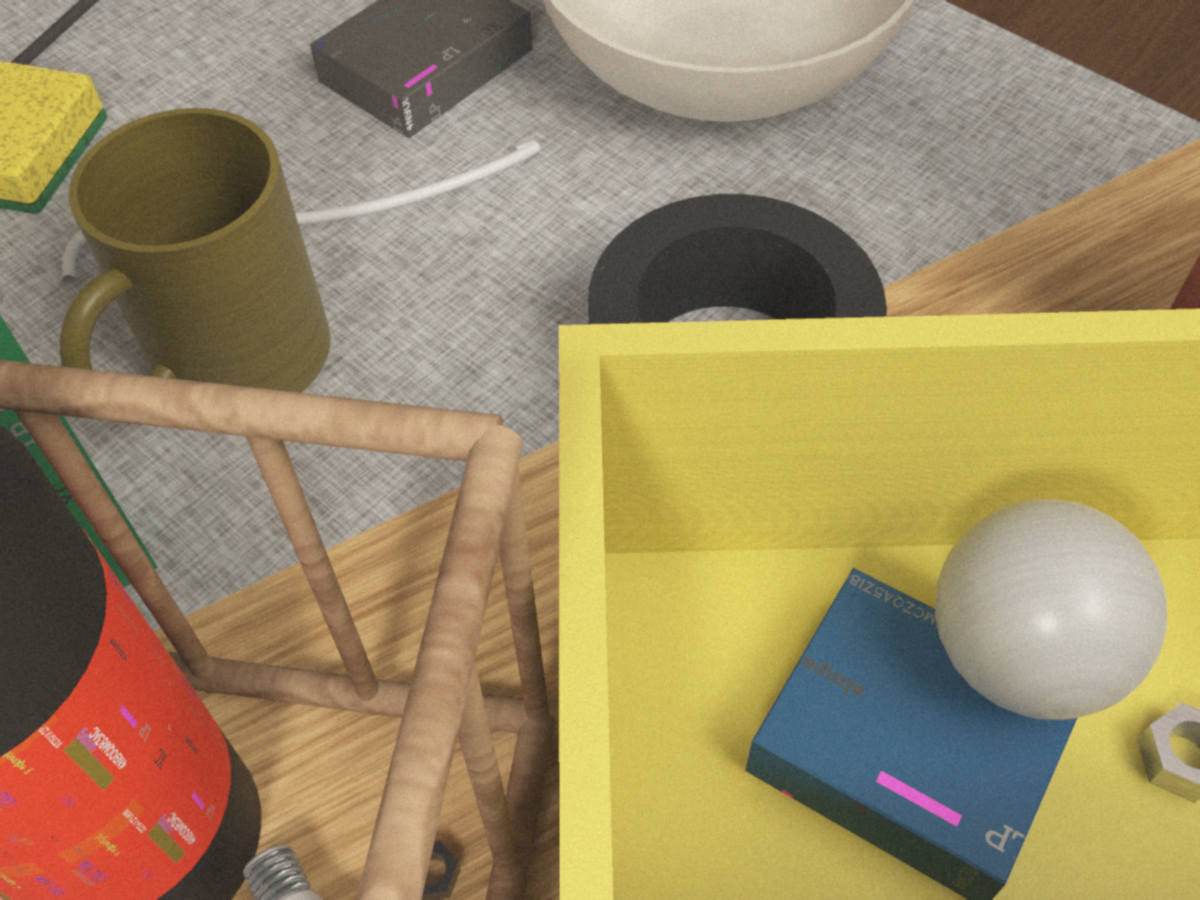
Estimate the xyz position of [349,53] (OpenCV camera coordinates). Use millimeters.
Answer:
(-121, -192, 601)

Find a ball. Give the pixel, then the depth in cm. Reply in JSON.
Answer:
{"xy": [1051, 609], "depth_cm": 34.8}

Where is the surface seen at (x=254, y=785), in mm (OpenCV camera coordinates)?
(-115, 112, 413)

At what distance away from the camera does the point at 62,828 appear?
11.88 inches

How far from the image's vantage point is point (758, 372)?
14.79 inches

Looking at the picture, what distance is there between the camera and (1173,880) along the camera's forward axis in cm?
39.2

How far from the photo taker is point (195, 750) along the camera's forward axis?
1.136 feet

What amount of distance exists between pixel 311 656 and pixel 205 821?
0.302 feet

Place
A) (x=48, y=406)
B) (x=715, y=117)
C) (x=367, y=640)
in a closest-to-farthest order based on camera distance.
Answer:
(x=48, y=406) < (x=367, y=640) < (x=715, y=117)

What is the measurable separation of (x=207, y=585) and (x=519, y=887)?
167 mm

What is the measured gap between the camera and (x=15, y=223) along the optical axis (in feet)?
1.88

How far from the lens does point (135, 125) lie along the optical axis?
46.4 centimetres

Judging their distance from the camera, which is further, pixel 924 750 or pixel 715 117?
pixel 715 117

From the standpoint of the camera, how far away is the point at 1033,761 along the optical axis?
38.6cm

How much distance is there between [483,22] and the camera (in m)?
0.61

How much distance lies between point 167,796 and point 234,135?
0.26 m

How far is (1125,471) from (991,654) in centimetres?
10.7

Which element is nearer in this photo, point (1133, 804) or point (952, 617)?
point (952, 617)
